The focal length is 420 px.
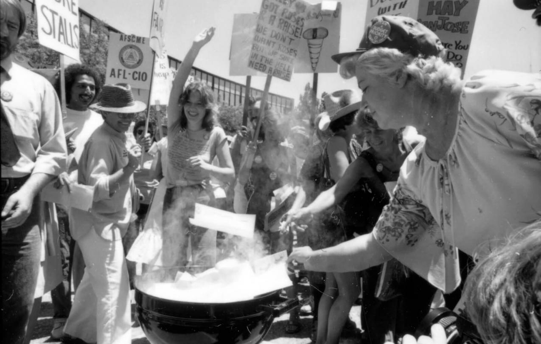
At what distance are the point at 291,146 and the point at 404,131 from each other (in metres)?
1.36

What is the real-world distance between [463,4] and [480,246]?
7.38 ft

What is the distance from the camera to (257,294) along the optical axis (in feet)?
7.13

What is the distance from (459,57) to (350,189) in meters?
1.28

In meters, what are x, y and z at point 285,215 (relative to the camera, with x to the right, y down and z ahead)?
(0.09, 0.25, 2.44)

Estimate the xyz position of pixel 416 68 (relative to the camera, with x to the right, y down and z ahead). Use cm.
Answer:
(50, -35, 145)

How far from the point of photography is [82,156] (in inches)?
116

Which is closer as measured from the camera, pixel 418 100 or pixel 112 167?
pixel 418 100

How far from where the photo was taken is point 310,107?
4.09 metres

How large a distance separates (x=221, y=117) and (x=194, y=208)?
201 inches

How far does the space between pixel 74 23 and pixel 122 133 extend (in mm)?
1151

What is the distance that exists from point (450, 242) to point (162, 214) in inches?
94.2

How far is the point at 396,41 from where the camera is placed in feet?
4.91

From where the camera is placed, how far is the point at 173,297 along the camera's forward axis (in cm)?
226

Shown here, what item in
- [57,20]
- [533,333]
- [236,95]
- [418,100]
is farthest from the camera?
[236,95]

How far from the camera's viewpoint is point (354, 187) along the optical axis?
2.71 m

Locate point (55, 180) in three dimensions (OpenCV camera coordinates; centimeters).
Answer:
(-127, 5, 251)

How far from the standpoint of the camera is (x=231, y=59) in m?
4.07

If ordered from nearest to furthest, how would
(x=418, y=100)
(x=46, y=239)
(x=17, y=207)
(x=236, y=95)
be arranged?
(x=418, y=100)
(x=17, y=207)
(x=46, y=239)
(x=236, y=95)

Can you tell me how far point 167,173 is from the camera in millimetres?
3449

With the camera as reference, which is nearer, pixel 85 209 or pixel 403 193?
pixel 403 193

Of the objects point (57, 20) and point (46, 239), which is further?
point (57, 20)

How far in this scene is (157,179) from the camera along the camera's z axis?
377cm
